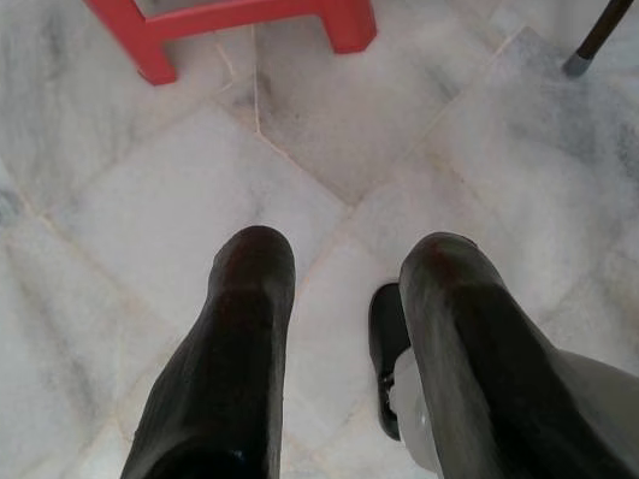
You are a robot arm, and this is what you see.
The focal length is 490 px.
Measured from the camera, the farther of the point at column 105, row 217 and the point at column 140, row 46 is the point at column 105, row 217.
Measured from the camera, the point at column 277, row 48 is 0.680 m away.
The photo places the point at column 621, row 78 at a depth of 0.629 m.
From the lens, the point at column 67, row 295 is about 0.694 m away.
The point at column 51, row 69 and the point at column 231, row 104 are 0.293 m apart.
